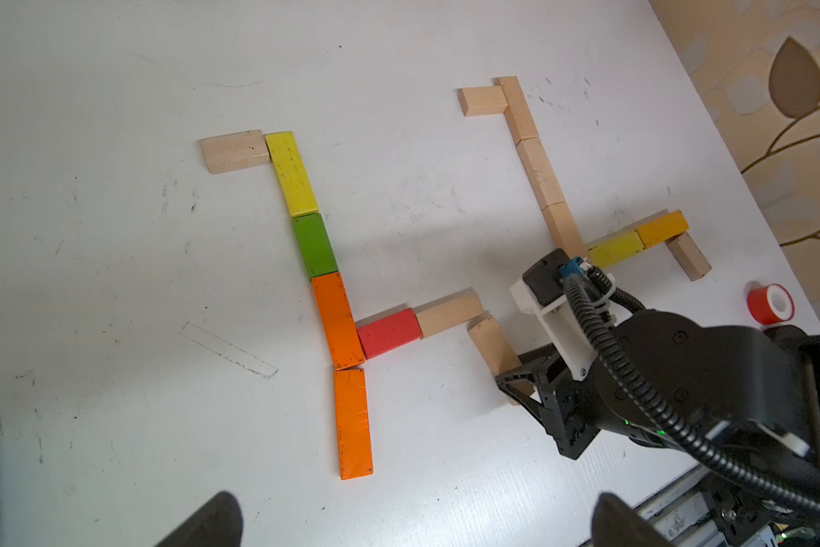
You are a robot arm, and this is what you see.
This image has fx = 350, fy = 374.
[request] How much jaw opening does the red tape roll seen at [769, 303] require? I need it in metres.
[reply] approx. 0.058 metres
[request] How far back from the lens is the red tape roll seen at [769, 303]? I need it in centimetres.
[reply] approx. 47.9 centimetres
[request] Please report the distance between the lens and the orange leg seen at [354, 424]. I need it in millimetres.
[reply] approx. 319 millimetres
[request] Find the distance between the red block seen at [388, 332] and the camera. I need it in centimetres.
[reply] approx. 34.8 centimetres
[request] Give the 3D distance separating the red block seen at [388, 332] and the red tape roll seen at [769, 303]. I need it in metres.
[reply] approx. 0.523 metres
